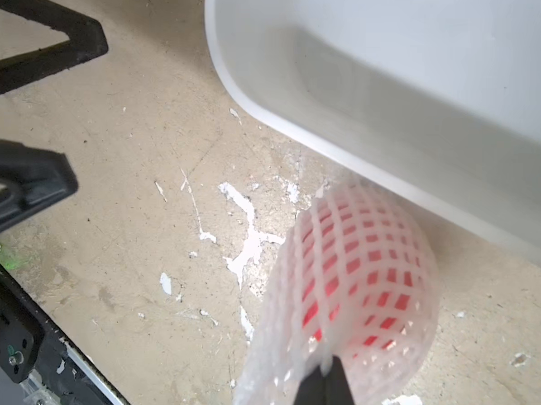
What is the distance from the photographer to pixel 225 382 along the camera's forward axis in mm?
255

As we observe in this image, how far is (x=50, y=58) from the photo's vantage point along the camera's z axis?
17.5cm

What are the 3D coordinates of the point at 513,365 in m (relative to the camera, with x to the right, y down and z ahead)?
(0.139, 0.088, 0.154)

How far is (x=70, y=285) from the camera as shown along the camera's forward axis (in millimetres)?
332

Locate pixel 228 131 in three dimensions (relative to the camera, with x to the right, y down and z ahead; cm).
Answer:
(-2.8, -4.8, 22.7)

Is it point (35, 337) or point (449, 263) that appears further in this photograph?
point (35, 337)

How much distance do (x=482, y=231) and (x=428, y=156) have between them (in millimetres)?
70

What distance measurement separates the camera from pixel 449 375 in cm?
17.2

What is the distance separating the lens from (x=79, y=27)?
6.59 inches

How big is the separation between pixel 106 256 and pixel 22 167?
0.22 metres

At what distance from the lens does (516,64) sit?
0.14 m

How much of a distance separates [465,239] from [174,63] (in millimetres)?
231

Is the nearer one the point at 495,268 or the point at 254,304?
the point at 495,268

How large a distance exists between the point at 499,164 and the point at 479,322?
0.283 feet

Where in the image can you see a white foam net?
(264, 400)

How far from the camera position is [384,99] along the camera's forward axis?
6.74 inches

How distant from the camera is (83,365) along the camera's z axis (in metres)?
0.34

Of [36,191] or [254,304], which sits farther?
[254,304]
